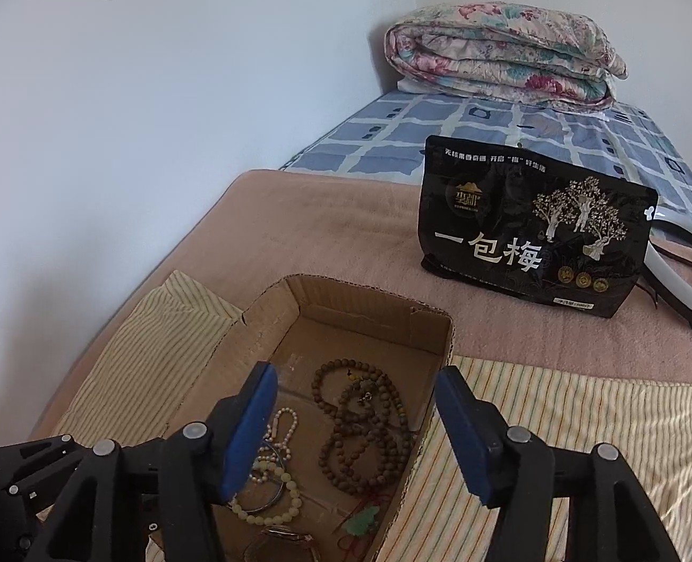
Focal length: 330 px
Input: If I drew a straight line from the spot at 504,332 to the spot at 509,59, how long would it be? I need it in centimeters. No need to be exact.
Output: 86cm
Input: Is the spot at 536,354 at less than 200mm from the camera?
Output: no
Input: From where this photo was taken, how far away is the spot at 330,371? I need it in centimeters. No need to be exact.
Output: 29cm
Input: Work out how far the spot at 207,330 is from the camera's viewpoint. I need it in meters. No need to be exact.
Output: 0.35m
